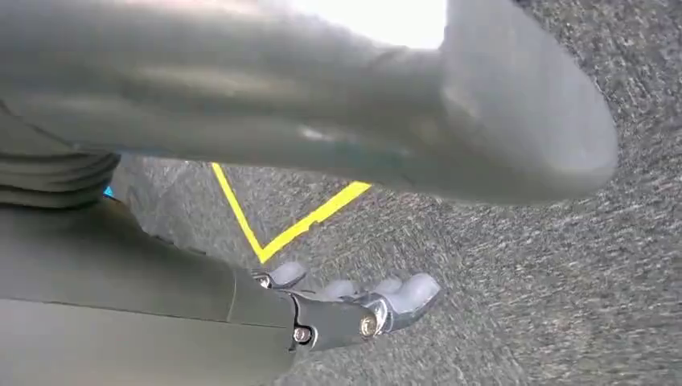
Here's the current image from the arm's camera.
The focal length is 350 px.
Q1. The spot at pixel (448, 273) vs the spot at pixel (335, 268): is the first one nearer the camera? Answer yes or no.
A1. Yes.

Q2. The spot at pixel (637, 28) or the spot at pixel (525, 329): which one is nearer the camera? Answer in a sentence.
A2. I'd say the spot at pixel (637, 28).

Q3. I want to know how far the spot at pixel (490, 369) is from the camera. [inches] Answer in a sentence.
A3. It's 28.5 inches away.

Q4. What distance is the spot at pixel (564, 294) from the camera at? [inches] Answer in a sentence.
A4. It's 25.0 inches away.

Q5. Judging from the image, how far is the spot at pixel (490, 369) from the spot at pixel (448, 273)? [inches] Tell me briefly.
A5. Best guess: 8.4 inches.

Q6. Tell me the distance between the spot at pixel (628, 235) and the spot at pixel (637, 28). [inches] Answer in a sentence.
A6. The distance is about 13.1 inches.

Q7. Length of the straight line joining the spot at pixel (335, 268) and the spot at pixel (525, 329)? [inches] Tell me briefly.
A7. Around 18.8 inches.

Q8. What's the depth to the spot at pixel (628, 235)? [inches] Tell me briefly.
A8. 22.5 inches.

